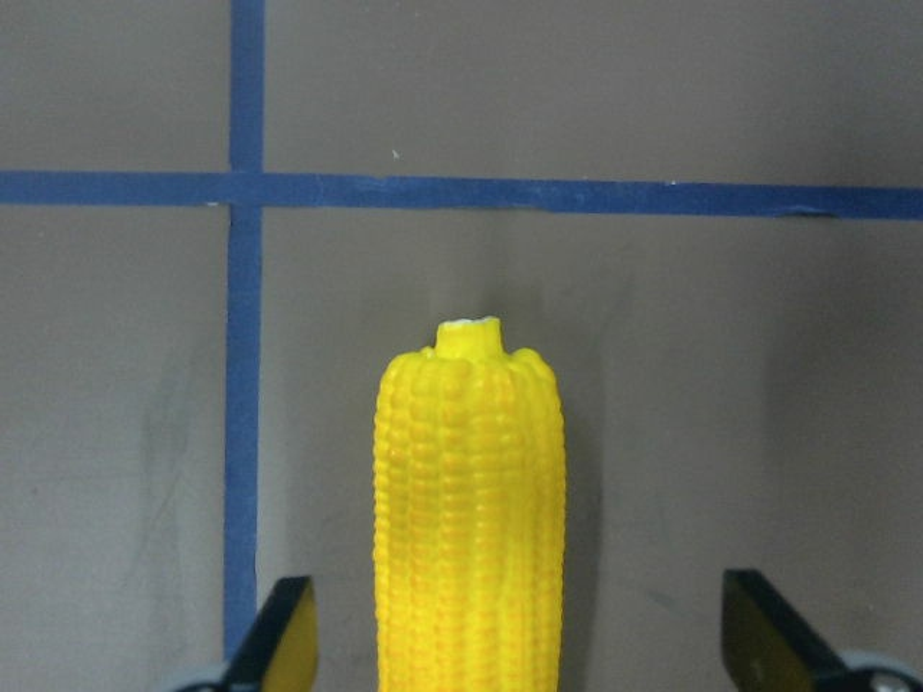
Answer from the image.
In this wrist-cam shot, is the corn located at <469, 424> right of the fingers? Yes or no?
no

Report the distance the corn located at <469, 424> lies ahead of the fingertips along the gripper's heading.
0.7 cm

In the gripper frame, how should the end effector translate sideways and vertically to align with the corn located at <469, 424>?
1.1 cm to the left, then 3.9 cm up

